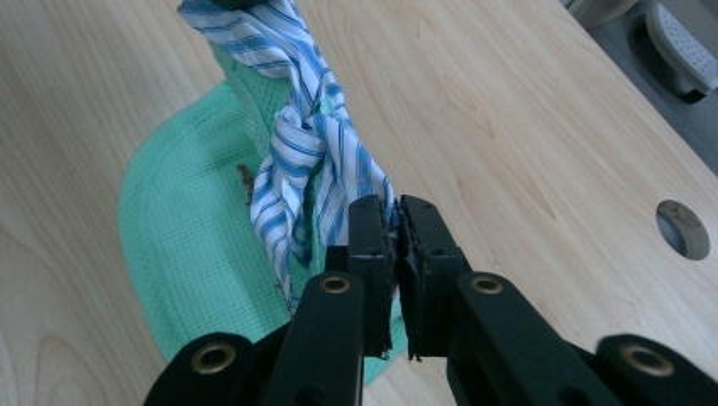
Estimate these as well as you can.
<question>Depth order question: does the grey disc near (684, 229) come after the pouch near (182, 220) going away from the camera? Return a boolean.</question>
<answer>True</answer>
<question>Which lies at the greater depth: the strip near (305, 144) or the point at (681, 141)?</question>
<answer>The point at (681, 141)</answer>
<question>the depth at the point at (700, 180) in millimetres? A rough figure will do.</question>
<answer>311 millimetres</answer>
